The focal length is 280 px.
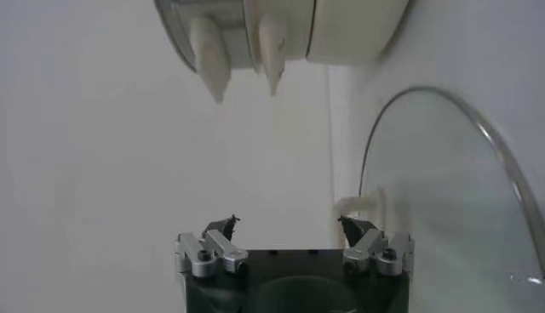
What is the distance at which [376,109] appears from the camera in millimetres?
356

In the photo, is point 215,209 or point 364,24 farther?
point 215,209

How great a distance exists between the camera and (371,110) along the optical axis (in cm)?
37.3

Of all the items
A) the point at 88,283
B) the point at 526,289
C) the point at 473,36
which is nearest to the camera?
the point at 526,289

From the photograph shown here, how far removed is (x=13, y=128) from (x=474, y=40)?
2.759 ft

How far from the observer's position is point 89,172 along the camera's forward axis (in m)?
0.62

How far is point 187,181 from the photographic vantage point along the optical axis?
0.63 metres

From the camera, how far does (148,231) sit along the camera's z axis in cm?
61.2

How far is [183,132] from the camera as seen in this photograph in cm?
63.9

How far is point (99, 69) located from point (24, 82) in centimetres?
16.9

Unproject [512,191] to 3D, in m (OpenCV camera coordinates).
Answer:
(0.133, 0.019, 0.154)

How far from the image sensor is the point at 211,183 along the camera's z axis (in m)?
0.63

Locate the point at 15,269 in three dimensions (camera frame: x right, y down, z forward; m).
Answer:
(-0.545, 0.235, 0.587)

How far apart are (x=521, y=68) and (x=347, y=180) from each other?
0.36 m

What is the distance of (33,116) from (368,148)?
2.360 ft

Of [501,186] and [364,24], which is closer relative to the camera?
[501,186]

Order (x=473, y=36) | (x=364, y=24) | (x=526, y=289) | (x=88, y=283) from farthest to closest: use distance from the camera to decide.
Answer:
(x=88, y=283) → (x=364, y=24) → (x=473, y=36) → (x=526, y=289)

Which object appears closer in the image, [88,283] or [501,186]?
[501,186]

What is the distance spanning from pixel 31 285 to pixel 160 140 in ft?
1.31

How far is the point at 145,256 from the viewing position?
605mm

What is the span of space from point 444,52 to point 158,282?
2.120 ft

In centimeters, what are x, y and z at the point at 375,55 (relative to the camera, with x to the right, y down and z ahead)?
(11.6, -11.7, 32.0)

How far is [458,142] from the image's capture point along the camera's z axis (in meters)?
0.20
